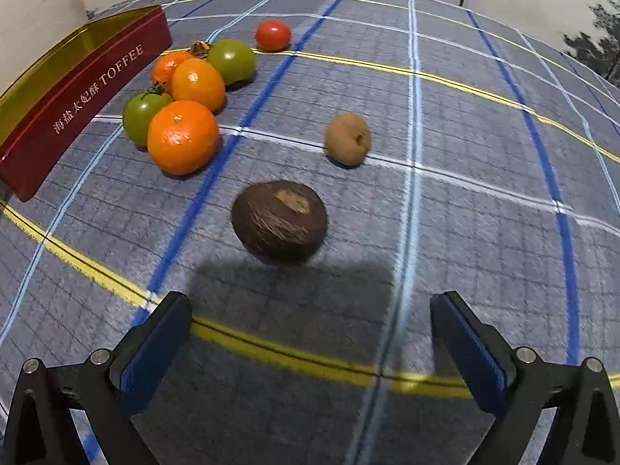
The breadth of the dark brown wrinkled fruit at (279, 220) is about 4 cm.
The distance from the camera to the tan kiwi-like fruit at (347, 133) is 14 cm.
